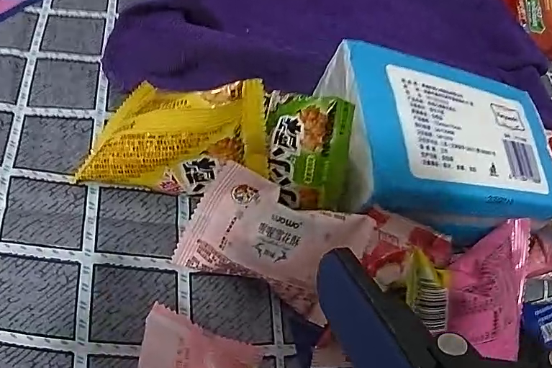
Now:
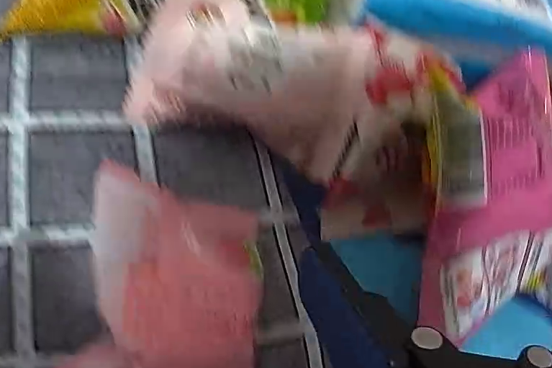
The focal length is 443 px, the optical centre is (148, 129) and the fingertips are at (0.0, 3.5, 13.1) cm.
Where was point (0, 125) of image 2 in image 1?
[72, 257]
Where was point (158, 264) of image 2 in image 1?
out of view
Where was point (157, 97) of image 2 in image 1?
[199, 252]
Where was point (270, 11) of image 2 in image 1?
[298, 187]
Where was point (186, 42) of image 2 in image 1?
[227, 214]
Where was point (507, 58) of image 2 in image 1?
[493, 228]
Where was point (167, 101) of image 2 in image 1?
[206, 256]
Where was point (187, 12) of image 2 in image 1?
[231, 191]
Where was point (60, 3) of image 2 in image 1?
[129, 165]
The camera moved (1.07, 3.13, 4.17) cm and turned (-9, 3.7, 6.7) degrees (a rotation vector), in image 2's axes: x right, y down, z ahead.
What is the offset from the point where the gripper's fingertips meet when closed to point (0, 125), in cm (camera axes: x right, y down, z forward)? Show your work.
Same point in image 1: (72, 257)
Lens distortion: too large to triangulate
Depth by eye: about 14.6 cm
Right of the camera: about -5.1 cm
Down from the camera: about -0.1 cm
Offset = (right, down, depth) - fingertips = (-5.1, -0.1, 14.6) - (0.0, 3.5, 13.1) = (-5.1, -3.6, 1.5) cm
Is that point where the fingertips would close? no
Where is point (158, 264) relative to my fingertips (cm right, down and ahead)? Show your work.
Same point in image 1: out of view, so can't triangulate
Depth by eye: about 11.0 cm
Right of the camera: about 0.3 cm
Down from the camera: about 3.5 cm
Offset = (right, down, depth) - fingertips = (0.3, 3.5, 11.0) - (0.0, 3.5, 13.1) = (0.3, 0.0, -2.1) cm
Is that point where the fingertips would close? yes
